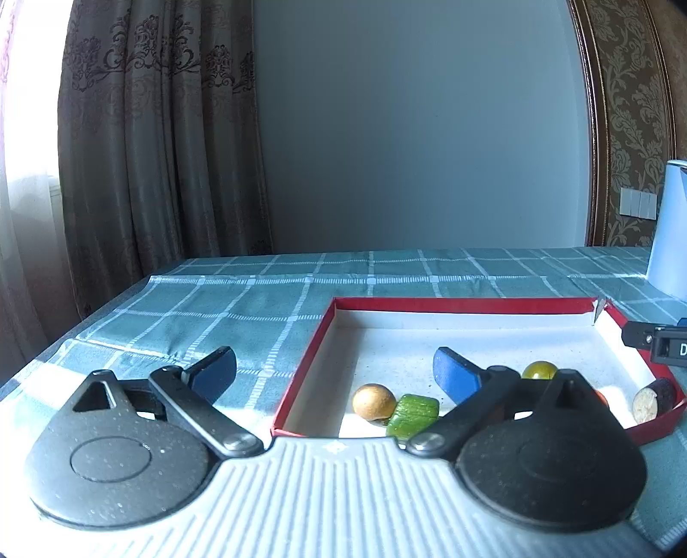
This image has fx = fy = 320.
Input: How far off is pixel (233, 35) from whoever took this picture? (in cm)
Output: 98.5
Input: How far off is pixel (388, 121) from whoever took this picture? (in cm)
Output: 103.0
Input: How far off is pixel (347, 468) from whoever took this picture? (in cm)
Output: 5.4
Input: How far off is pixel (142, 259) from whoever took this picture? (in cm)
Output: 76.5
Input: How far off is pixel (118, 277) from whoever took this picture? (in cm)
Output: 74.1
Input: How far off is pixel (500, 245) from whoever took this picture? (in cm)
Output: 103.0
